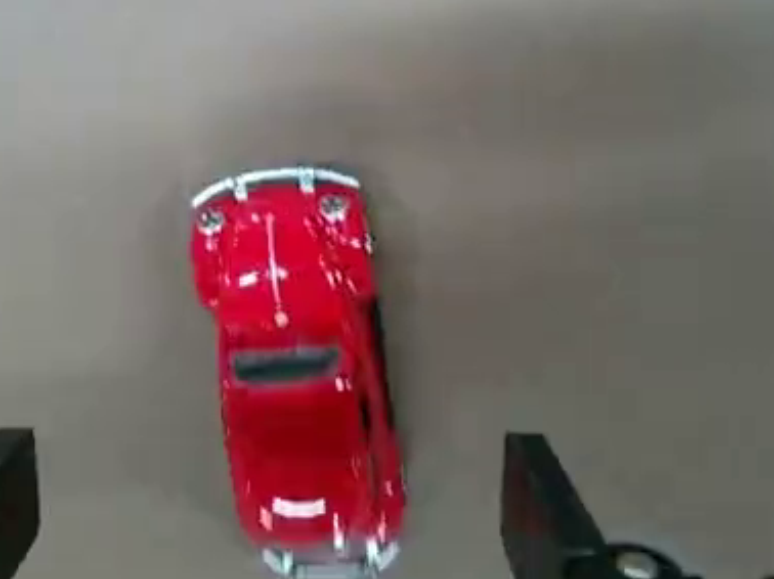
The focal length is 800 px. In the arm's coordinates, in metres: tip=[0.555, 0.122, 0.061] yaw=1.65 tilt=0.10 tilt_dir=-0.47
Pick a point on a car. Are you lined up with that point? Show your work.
Car: at (287, 373)
Where the gripper would land: (290, 376)
Offset right in the picture ~ -0.001 m
Offset up in the picture ~ 0.000 m
Picture right, in the arm's axes = (cos(yaw), sin(yaw)) = (cos(1.65), sin(1.65)) = (-0.079, 0.997)
Picture up, in the arm's axes = (-sin(yaw), cos(yaw)) = (-0.997, -0.079)
Move = offset right * picture right + offset up * picture up = -0.001 * (-0.079, 0.997) + 0.000 * (-0.997, -0.079) = (0.000, -0.001) m
Goal = tip + move = (0.555, 0.122) + (0.000, -0.001) = (0.555, 0.121) m
Distance to move = sqrt(0.000**2 + (-0.001)**2) = 0.001 m
Lined up (within 0.02 m)? 0.001 < 0.02, so yes
